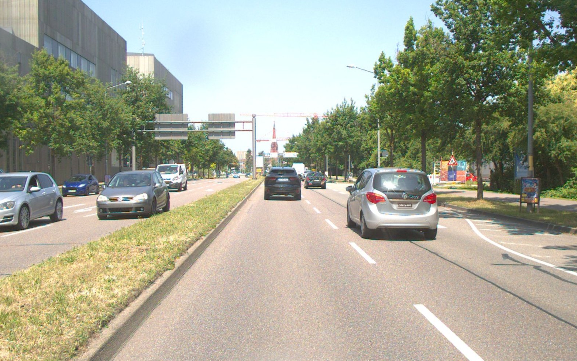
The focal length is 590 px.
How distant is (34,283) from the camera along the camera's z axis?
6.57 m

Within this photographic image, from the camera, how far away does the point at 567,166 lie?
3427 centimetres

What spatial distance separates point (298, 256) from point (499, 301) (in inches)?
165

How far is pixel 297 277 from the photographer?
8488 millimetres

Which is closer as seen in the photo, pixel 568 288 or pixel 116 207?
pixel 568 288

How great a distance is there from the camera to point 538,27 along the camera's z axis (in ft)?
57.6

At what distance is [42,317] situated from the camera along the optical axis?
508 cm

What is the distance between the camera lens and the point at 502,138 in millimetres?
43031

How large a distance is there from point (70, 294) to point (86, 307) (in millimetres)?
526

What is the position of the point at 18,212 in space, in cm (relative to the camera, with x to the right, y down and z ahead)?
(-702, 78, 1541)

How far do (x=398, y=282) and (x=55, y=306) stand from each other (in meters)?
4.54

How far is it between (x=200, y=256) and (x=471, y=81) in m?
17.6

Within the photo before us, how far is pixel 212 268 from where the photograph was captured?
9.21 meters

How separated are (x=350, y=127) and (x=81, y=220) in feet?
192

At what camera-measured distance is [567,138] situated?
111ft

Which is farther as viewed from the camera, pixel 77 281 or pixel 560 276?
pixel 560 276

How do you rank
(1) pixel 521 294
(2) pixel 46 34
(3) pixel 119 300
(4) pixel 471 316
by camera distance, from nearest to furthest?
(3) pixel 119 300 → (4) pixel 471 316 → (1) pixel 521 294 → (2) pixel 46 34

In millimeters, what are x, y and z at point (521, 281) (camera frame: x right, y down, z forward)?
(3303, 1361, 8360)

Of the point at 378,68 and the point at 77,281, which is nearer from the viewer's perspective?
the point at 77,281

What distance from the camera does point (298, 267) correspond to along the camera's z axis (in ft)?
30.9

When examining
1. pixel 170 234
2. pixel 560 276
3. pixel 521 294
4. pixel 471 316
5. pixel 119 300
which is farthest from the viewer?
pixel 170 234

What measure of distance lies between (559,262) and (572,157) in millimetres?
26791

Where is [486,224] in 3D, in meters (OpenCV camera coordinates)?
(5.73, 1.23, 17.05)
